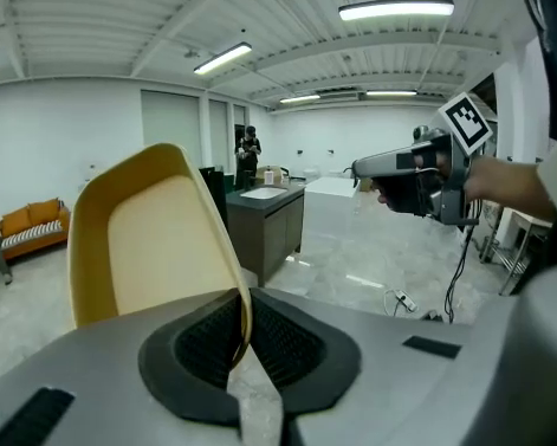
**What's the straight distance from the container at <147, 243> over to point <310, 82> in feet? Just the number.**
17.3

**Where along the depth axis is point <201, 104>, counting from the camera in feet? Just the number.**
11.9

**which is nearer, point <329, 202> or the container at <147, 243>**
container at <147, 243>

**Can you tell me which is farther away, point <310, 82> or point <135, 208>?**
point <310, 82>

**Okay, point <176, 90> versus point <112, 187>: which one's closer to the camera?**
point <112, 187>

